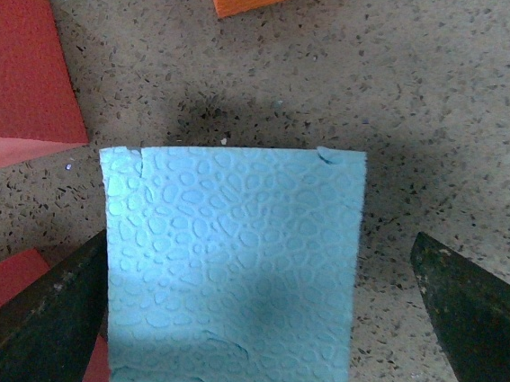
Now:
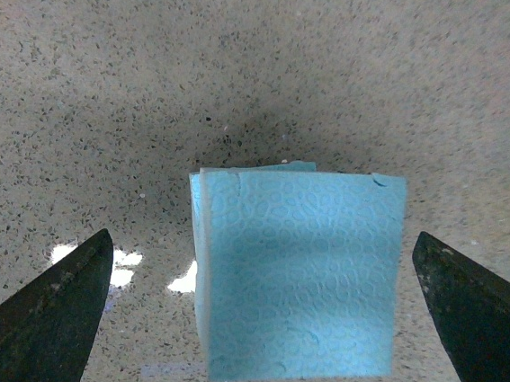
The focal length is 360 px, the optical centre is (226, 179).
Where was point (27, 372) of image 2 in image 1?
on the gripper
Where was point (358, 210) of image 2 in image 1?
moved
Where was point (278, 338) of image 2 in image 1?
moved
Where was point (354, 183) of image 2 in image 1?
moved
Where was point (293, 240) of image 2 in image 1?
moved
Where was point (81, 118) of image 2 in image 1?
[466, 205]
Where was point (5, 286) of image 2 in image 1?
out of view
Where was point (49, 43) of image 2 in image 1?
[441, 92]
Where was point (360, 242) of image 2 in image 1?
moved
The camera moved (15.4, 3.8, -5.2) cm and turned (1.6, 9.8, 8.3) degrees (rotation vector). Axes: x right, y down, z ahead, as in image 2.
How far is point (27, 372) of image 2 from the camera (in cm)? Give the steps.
Same point in image 1: it moves with the camera, so can't triangulate
Depth by eye ≈ 6.5 cm
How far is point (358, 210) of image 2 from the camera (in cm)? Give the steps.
Same point in image 1: it moved, so can't triangulate
Depth by eye ≈ 10.6 cm
